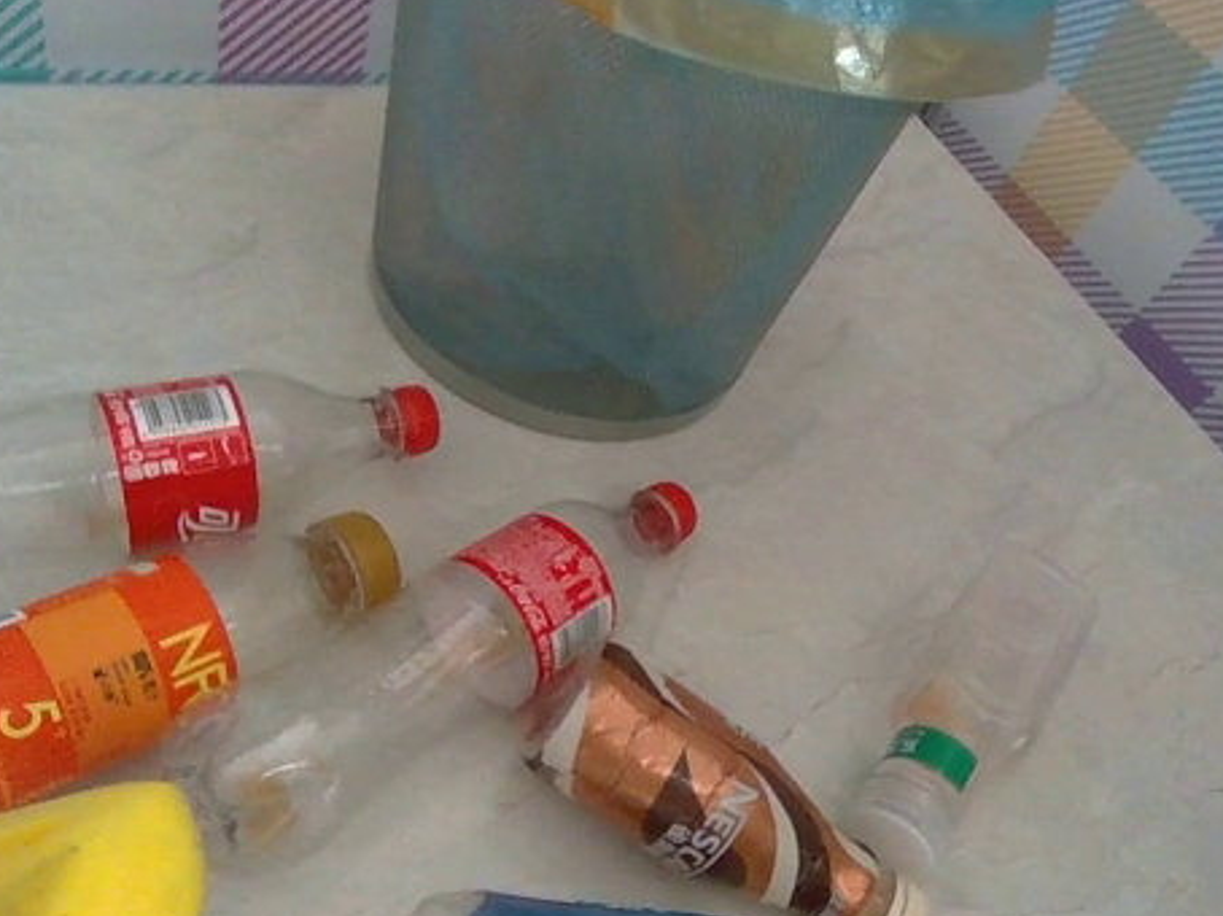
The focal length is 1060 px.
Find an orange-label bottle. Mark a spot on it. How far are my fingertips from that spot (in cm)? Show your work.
Where the fingertips would meet: at (728, 840), depth ≈ 9.3 cm
Orange-label bottle: at (68, 685), depth ≈ 31.3 cm
Ahead = object depth - fingertip depth = 31.3 - 9.3 = 22.0 cm
Right of the fingertips ≈ -19.5 cm
Down from the fingertips ≈ 3.8 cm
Total distance = √(ahead² + right² + down²) = √(22.0² + (-19.5)² + 3.8²) = 29.6 cm
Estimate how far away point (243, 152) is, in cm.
57.5
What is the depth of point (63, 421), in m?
0.368
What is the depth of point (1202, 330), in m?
0.823
